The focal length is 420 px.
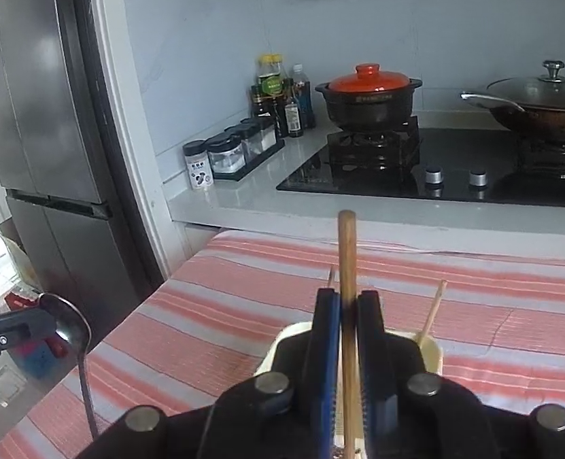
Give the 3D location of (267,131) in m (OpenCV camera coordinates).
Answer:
(-0.044, -0.267, 1.130)

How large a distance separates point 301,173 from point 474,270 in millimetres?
476

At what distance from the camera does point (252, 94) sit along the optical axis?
1197 millimetres

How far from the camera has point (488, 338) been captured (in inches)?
19.46

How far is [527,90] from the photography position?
0.690 metres

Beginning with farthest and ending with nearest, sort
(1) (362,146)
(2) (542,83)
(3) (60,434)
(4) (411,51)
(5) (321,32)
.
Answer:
(5) (321,32) > (4) (411,51) > (1) (362,146) > (2) (542,83) > (3) (60,434)

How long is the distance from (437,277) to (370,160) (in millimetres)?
376

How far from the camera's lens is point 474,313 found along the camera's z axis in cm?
54.2

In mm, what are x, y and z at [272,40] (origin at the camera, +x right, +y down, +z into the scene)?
(-44, -604, 1250)

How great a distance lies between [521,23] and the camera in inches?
34.46

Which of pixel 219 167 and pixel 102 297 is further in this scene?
pixel 102 297

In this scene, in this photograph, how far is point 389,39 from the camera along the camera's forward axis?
108.2 cm

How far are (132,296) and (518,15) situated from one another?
1.341m

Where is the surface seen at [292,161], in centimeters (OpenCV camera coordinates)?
(2.5, -17.1, 104.7)

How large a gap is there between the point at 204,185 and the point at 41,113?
54.8 centimetres

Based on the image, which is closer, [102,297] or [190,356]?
[190,356]

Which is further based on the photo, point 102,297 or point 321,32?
point 102,297

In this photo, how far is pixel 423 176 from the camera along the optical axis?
832 millimetres

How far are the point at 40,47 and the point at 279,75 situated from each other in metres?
0.702

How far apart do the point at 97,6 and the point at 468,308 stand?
2.865 feet

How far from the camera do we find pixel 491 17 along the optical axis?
0.910m

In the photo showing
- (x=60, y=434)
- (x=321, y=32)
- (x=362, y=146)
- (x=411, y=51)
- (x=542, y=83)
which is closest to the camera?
(x=60, y=434)

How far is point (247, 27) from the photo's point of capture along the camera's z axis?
114.5 cm
